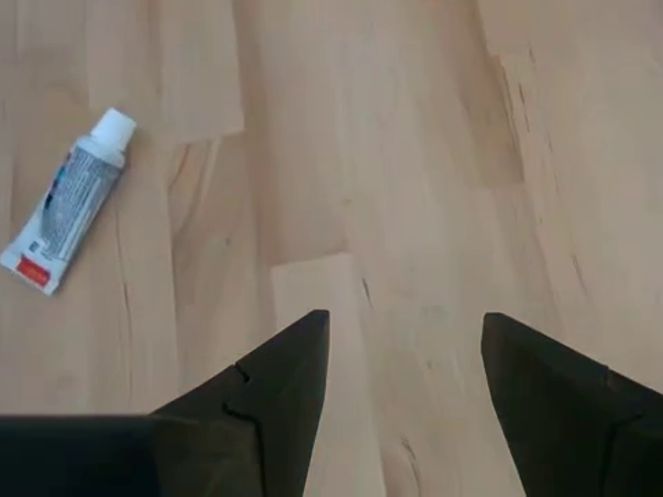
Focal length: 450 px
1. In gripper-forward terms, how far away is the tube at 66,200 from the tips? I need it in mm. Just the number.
129
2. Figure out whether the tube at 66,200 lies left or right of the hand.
left
